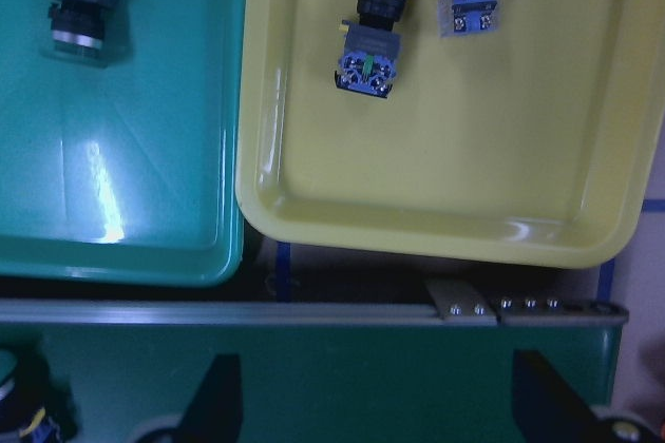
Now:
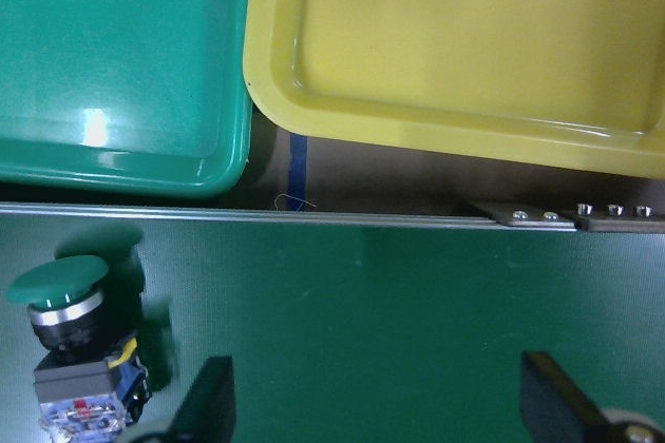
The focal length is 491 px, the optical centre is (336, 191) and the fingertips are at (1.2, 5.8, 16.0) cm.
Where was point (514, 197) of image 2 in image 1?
[459, 272]
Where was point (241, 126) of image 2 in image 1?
[236, 230]
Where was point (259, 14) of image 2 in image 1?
[246, 145]
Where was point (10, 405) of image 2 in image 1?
out of view
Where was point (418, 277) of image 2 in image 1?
[376, 364]
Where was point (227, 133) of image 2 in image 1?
[224, 233]
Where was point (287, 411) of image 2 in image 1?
out of view
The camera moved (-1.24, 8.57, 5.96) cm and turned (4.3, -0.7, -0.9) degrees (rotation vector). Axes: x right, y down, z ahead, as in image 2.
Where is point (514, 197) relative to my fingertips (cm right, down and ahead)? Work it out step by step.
Match in image 1: (459, 272)
Lens distortion: small
Corrected for the turn = (459, 272) rotated by (-4.3, 0.7, 0.9) degrees = (466, 313)
Disparity in y = 313 − 197 = 116 px
Pixels from centre = 313 − 191 = 122 px
Depth = (focal length × move down − pixels from centre × move ahead) / disparity = (491 × 8.57 − 122 × 5.96) / 116 = (4207.87 − 727.12) / 116 = 3480.75 / 116 = 30.0 cm
Right of the camera = (x − centre x) × depth / focal length = (514 − 336) × 30.0 / 491 = 10.9 cm
Down from the camera = (y − centre y) × depth / focal length = (197 − 191) × 30.0 / 491 = 0.4 cm
Offset = (right, down, depth) − fingertips = (10.9, 0.4, 30.0) − (1.2, 5.8, 16.0) = (9.7, -5.4, 14.0) cm
If I closed now, would that point be between the fingertips? no
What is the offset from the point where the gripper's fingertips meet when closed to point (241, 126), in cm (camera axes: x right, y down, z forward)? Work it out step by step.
Match in image 1: (236, 230)
Lens distortion: small
Corrected for the turn = (236, 230) rotated by (-4.3, 0.7, 0.9) degrees = (240, 266)
Disparity in y = 266 − 126 = 140 px
Pixels from centre = 266 − 191 = 75 px
Depth = (focal length × move down − pixels from centre × move ahead) / disparity = (491 × 8.57 − 75 × 5.96) / 140 = (4207.87 − 447) / 140 = 3760.87 / 140 = 26.9 cm
Right of the camera = (x − centre x) × depth / focal length = (241 − 336) × 26.9 / 491 = -5.2 cm
Down from the camera = (y − centre y) × depth / focal length = (126 − 191) × 26.9 / 491 = -3.6 cm
Offset = (right, down, depth) − fingertips = (-5.2, -3.6, 26.9) − (1.2, 5.8, 16.0) = (-6.4, -9.4, 10.9) cm
If I closed now, would that point be between the fingertips? no
